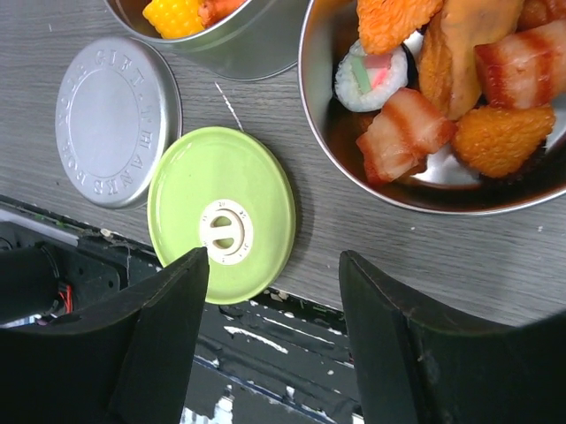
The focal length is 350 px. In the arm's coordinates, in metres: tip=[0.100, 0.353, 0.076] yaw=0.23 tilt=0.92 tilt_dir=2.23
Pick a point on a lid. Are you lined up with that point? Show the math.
Lid: pixel (118, 119)
Where the gripper would land, going straight down: (327, 240)
Gap right in the image ≈ -0.158 m
Gap up in the image ≈ 0.083 m
Image right, in the arm's axes = (cos(yaw), sin(yaw)) = (cos(0.23), sin(0.23)) = (0.974, 0.228)
Image up, in the arm's axes = (-sin(yaw), cos(yaw)) = (-0.228, 0.974)
Move = gap right × image right + gap up × image up = -0.158 × (0.974, 0.228) + 0.083 × (-0.228, 0.974) = (-0.173, 0.045) m
Goal = tip + move = (0.100, 0.353) + (-0.173, 0.045) = (-0.073, 0.398) m
Length of the move = √((-0.173)² + 0.045²) = 0.179 m
Lined up (within 0.02 m)? 0.179 ≥ 0.02, so no
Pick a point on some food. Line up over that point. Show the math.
Food: pixel (522, 68)
Where the gripper would land, going straight down: (327, 240)
Gap right in the image ≈ 0.088 m
Gap up in the image ≈ 0.068 m
Image right, in the arm's axes = (cos(yaw), sin(yaw)) = (cos(0.23), sin(0.23)) = (0.974, 0.228)
Image up, in the arm's axes = (-sin(yaw), cos(yaw)) = (-0.228, 0.974)
Move = gap right × image right + gap up × image up = 0.088 × (0.974, 0.228) + 0.068 × (-0.228, 0.974) = (0.070, 0.086) m
Goal = tip + move = (0.100, 0.353) + (0.070, 0.086) = (0.170, 0.439) m
Length of the move = √(0.070² + 0.086²) = 0.111 m
Lined up before the move (within 0.02 m)? 0.111 ≥ 0.02, so no
